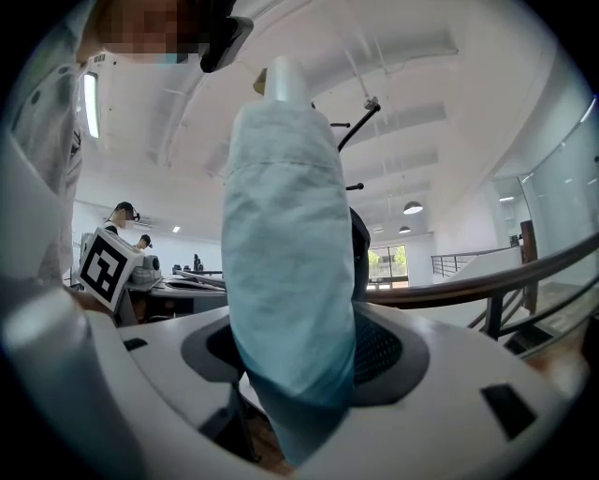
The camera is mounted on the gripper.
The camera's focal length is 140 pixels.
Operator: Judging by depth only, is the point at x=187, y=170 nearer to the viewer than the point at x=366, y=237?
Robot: No
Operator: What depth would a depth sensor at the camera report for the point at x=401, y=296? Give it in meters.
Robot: 0.44 metres
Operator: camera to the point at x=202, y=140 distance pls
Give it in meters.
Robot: 2.25 metres
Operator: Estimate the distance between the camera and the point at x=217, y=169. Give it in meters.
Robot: 3.14 metres
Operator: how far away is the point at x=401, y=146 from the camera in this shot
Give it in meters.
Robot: 2.62 metres
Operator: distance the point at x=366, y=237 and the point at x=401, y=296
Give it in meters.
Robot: 0.33 metres
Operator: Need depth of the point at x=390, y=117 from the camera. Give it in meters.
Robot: 2.01 metres
